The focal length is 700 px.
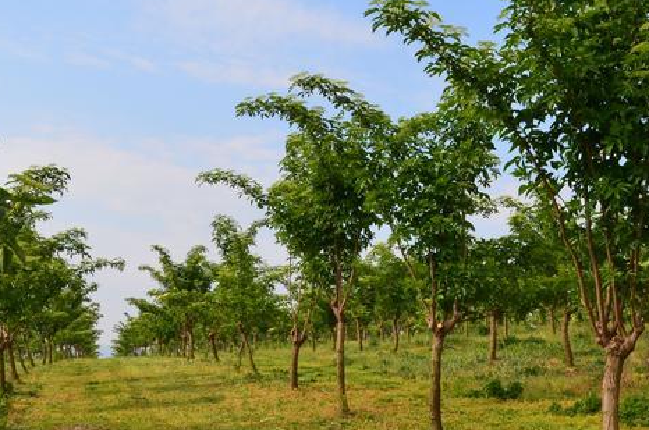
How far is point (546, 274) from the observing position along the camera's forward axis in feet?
93.2

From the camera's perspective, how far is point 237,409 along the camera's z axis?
22156mm

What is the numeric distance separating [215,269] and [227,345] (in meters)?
35.0

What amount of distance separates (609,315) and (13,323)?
1013 inches

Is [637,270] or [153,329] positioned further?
[153,329]

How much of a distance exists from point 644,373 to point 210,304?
65.1 ft

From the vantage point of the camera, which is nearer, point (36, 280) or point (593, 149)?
point (593, 149)

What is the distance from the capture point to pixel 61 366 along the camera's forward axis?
49746 mm

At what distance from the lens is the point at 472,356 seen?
3471cm

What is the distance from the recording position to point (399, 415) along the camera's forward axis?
19.5 meters

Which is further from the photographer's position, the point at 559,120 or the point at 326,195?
the point at 326,195

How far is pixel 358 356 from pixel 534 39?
3405 cm

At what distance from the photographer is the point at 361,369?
33.1 m

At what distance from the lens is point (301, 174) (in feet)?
64.6

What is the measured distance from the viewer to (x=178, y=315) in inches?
1716

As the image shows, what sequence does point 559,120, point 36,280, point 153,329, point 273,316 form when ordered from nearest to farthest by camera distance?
point 559,120 < point 36,280 < point 273,316 < point 153,329

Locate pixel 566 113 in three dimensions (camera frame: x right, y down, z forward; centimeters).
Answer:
(330, -138, 918)

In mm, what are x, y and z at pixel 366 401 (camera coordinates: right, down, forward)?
(1444, 6028, 22579)

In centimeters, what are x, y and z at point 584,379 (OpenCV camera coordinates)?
(890, 562, 2298)

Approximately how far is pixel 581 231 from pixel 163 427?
1336 cm

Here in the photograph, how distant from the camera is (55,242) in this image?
3021 centimetres

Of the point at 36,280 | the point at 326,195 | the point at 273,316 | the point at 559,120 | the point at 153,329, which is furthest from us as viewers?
the point at 153,329

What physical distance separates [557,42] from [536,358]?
25.2 metres
